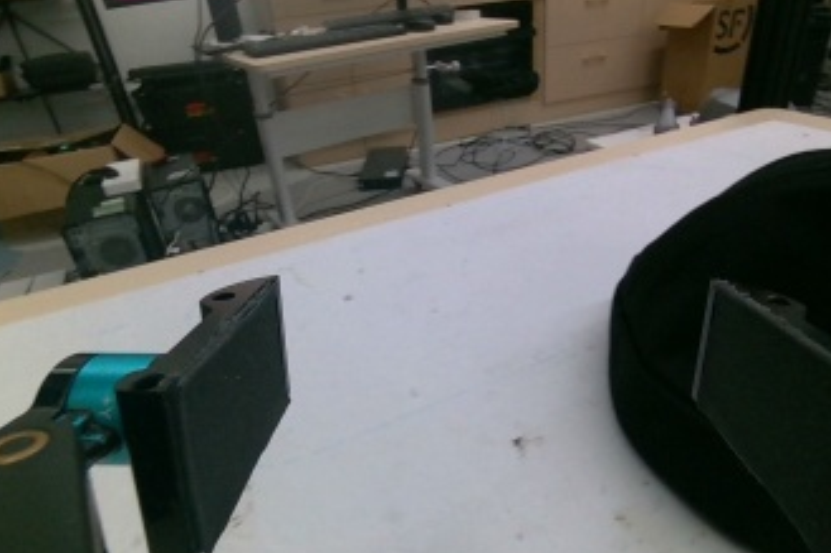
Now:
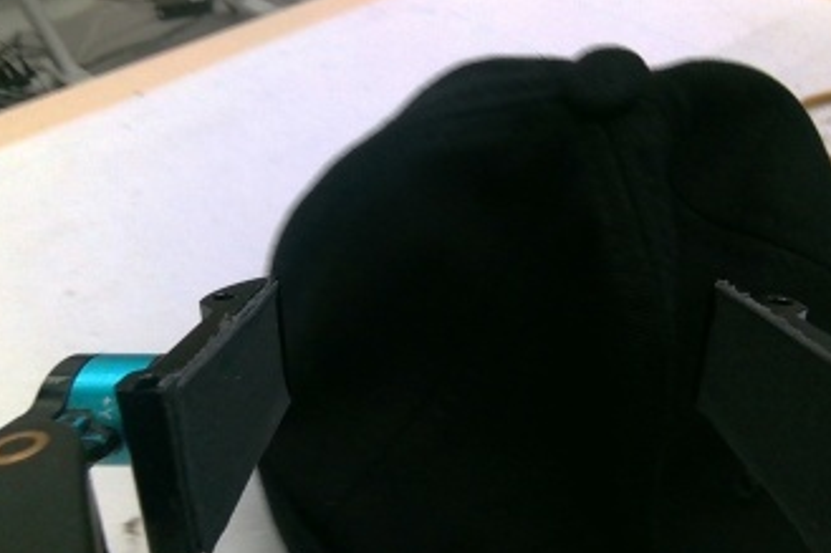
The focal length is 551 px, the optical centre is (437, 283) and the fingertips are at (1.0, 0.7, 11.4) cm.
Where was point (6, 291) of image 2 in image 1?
[389, 306]
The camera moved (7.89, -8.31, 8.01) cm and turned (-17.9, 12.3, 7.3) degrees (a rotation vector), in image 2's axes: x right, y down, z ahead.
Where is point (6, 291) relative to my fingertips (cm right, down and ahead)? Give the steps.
Match in image 1: (389, 306)
Lens distortion: small
Without the rotation = (389, 306) rotated by (17.9, -12.3, -7.3) degrees = (253, 142)
Shift in x = 253 - 6 = 247 px
Pixels from centre = 253 - 437 = -184 px
Depth = (focal length * move right - pixels from centre * move ahead) / shift = (551 * 7.89 - (-184) * 8.01) / 247 = (4347.39 - (-1473.84)) / 247 = 5821.23 / 247 = 23.6 cm
Right of the camera ~ -18.7 cm
Down from the camera ~ 0.4 cm
Offset = (right, down, depth) - fingertips = (-18.7, 0.4, 23.6) - (1.0, 0.7, 11.4) = (-19.7, -0.3, 12.2) cm
Between the fingers? no
